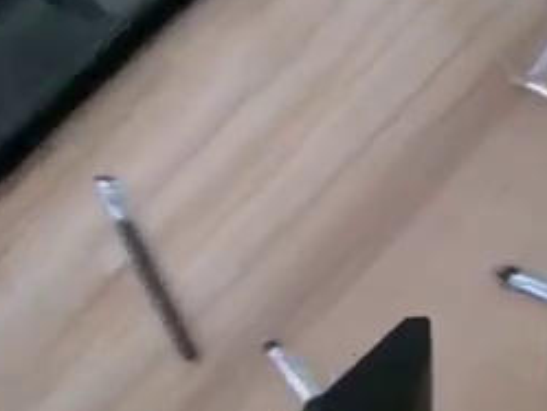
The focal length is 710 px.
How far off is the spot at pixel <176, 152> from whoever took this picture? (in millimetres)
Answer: 390 mm
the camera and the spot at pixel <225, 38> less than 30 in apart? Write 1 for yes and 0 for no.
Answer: 1
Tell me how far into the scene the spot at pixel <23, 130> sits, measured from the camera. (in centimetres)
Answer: 48.2 cm
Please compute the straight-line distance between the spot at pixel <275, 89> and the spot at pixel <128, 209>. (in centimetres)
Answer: 9.6 cm
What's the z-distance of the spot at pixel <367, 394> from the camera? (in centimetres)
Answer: 7.7 cm
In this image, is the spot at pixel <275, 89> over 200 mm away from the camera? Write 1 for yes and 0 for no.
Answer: 1
